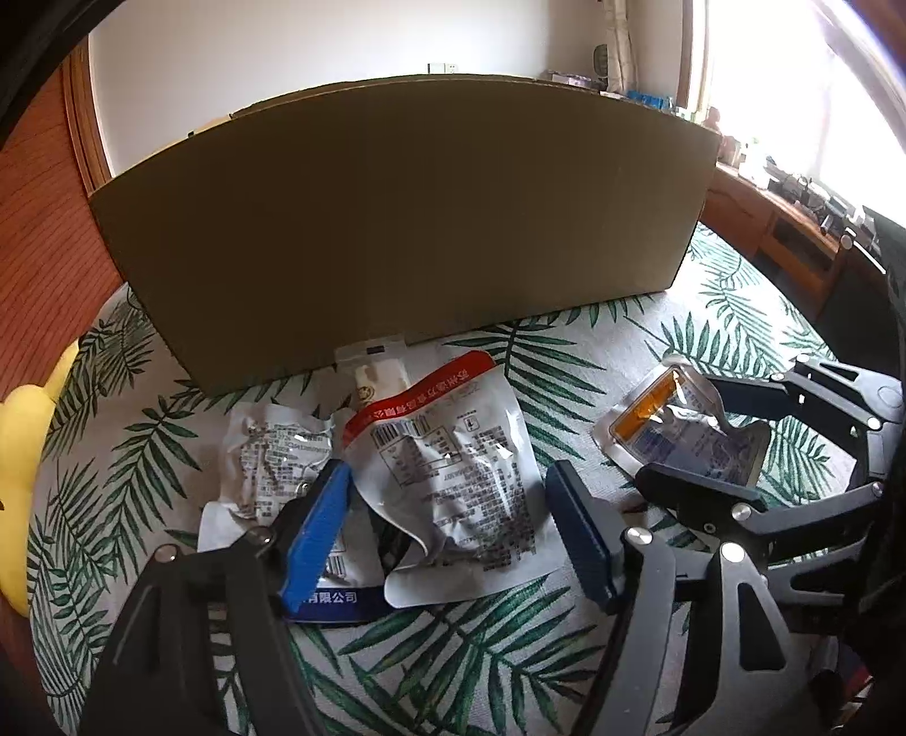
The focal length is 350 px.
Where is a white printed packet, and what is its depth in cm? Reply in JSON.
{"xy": [441, 458], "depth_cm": 10.9}
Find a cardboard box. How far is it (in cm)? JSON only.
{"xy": [419, 208], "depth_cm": 11.6}
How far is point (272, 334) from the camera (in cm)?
13.7
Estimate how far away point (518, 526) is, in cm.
10.3
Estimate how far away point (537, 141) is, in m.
0.105
